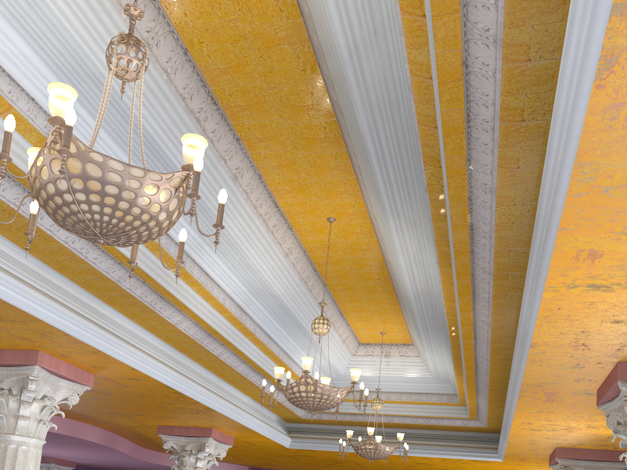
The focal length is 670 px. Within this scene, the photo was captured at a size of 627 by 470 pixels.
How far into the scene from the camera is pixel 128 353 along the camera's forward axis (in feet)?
22.8

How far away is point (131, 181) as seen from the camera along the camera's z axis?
9.61 feet

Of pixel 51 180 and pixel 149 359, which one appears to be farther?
pixel 149 359

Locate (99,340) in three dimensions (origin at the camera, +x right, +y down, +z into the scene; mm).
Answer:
(-2090, 989, 6475)

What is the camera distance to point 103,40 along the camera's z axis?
15.3ft

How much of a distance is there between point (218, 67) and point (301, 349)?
5.64 metres

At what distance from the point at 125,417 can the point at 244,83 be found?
705cm

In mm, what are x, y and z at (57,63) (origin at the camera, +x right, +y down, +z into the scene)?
(-1632, -1050, 4675)

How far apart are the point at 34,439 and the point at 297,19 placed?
492 centimetres

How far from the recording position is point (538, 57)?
10.9 ft

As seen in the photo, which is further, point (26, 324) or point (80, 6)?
point (26, 324)

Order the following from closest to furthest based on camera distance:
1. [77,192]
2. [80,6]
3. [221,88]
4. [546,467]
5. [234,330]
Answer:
1. [77,192]
2. [80,6]
3. [221,88]
4. [234,330]
5. [546,467]

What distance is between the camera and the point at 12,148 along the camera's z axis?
472 centimetres

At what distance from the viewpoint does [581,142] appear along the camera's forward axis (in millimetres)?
2853

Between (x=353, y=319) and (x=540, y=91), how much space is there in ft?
23.5

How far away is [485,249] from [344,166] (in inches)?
71.4

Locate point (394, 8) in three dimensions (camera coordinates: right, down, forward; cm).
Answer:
(40, -110, 391)

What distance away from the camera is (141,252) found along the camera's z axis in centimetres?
627

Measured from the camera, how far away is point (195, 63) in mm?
5410

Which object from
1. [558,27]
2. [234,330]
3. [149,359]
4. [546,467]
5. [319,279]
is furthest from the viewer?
[546,467]

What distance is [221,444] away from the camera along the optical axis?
11468 millimetres

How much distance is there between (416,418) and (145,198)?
9.80 metres

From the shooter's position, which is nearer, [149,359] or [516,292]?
[516,292]
